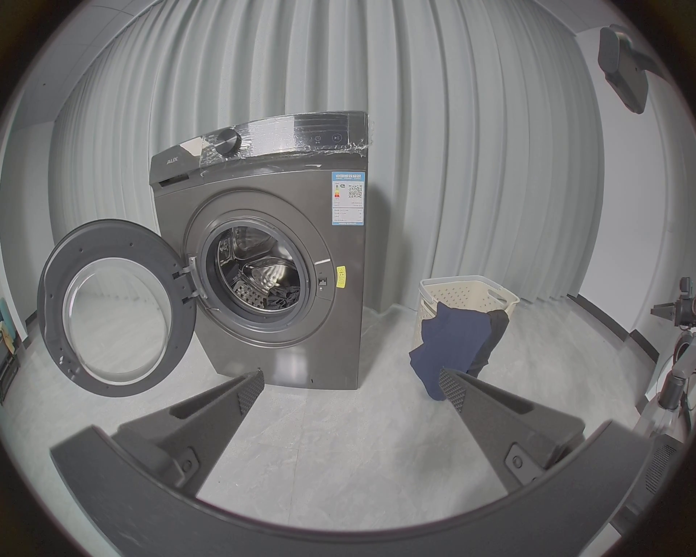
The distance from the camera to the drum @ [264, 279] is 31.5in.
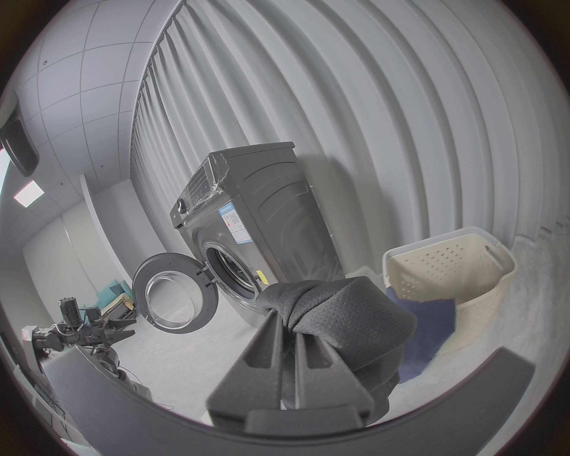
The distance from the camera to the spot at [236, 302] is 28.7in.
